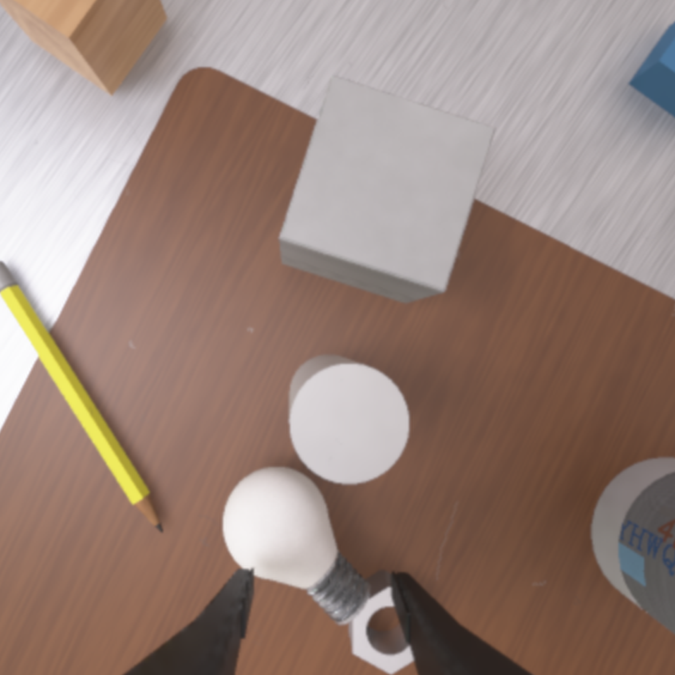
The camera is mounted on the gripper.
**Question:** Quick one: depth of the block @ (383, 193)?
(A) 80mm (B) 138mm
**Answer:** (B)

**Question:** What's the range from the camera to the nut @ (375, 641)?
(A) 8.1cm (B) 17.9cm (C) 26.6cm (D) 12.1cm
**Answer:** (B)

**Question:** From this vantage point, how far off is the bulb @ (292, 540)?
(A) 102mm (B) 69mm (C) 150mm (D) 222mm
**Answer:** (C)

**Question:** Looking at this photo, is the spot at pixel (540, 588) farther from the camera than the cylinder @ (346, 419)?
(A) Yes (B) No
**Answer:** (A)

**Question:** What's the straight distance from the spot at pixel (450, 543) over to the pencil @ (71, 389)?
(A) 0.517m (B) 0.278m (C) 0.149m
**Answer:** (C)

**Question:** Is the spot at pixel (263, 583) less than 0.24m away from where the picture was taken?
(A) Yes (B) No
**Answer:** (A)

